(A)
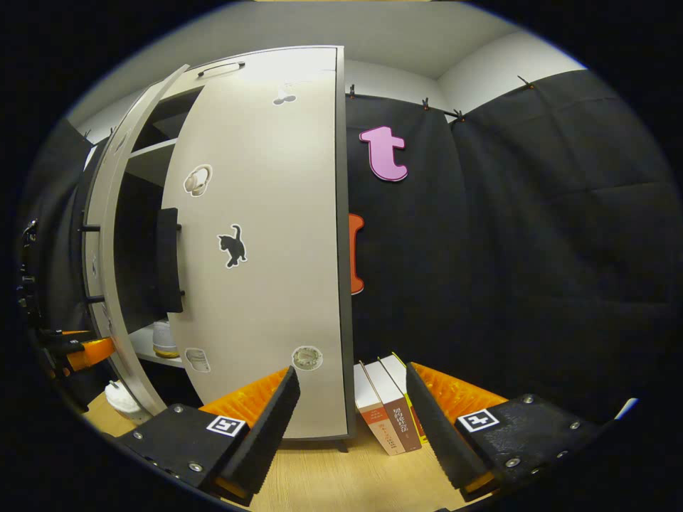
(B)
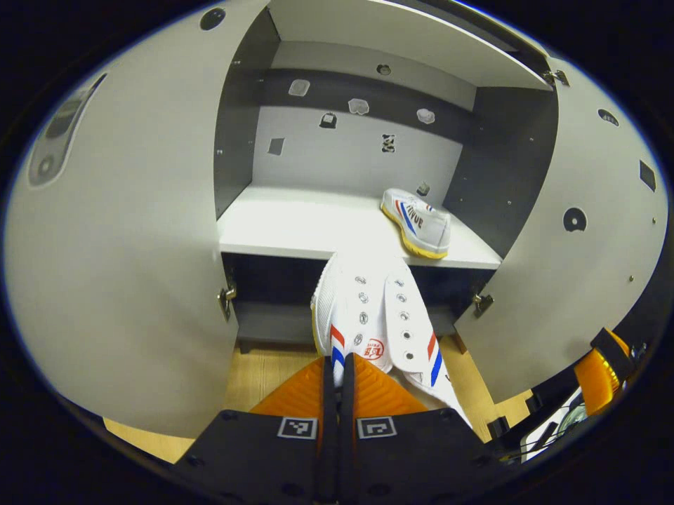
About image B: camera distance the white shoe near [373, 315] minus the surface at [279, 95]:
-6.9 inches
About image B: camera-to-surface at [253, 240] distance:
10.9 inches
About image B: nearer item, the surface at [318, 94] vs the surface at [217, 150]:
The surface at [217, 150]
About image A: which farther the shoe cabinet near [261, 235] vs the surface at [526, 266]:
The surface at [526, 266]
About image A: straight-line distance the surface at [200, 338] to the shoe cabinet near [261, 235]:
7.3 inches
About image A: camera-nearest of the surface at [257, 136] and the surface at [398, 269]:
The surface at [257, 136]
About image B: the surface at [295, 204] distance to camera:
16.0 inches
